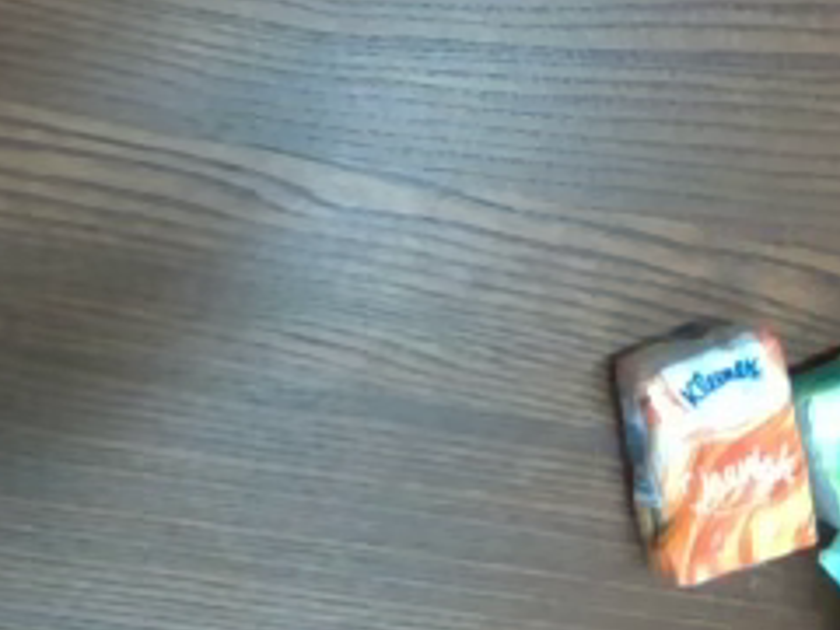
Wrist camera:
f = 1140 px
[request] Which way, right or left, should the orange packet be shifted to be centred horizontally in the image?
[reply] Left
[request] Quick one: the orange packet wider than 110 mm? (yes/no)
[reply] No
